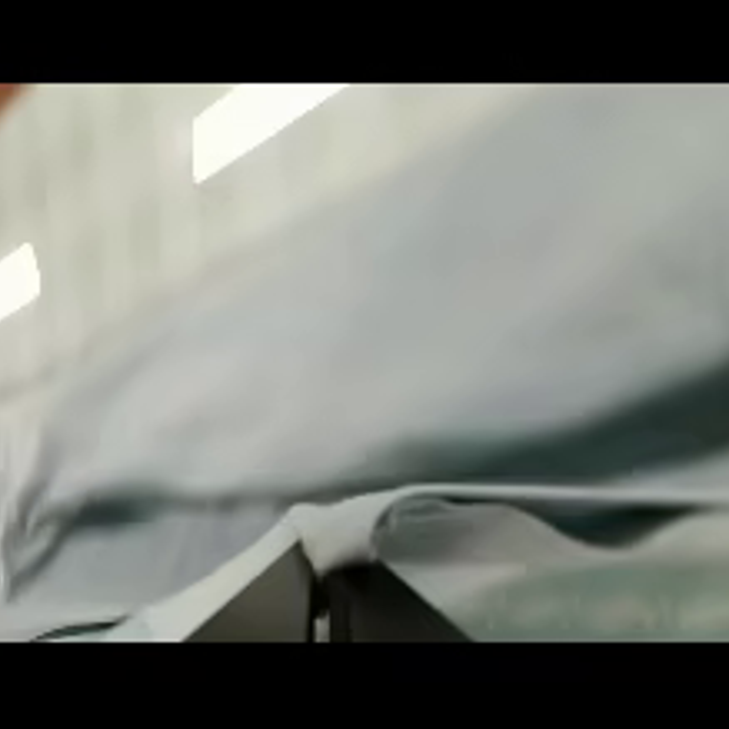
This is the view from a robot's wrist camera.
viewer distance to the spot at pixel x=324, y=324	0.405 m.
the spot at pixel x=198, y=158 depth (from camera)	0.479 m.
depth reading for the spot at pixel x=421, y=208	0.363 m.
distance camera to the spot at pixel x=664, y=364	0.291 m.
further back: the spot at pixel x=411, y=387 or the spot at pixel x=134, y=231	The spot at pixel x=134, y=231.
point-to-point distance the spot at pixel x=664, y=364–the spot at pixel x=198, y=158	0.314 m.
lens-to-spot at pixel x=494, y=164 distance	0.337 m.
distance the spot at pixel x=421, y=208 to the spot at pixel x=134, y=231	0.247 m.
